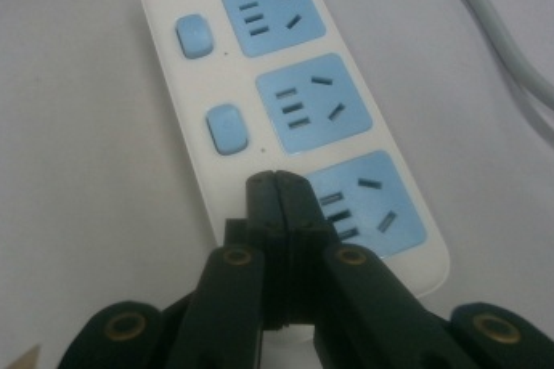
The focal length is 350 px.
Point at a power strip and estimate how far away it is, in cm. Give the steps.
Location: (278, 109)
Endpoints: (197, 180), (370, 95)
Span in the image = √((370 − 197)² + (180 − 95)²) = 193 px
True span ≈ 7.0 cm
Distance from the camera = focal length × true span / span in the image = 350 × 7.0 / 193 = 12.7 cm
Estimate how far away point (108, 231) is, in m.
0.144
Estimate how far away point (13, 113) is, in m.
0.160
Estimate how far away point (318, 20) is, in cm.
13.7
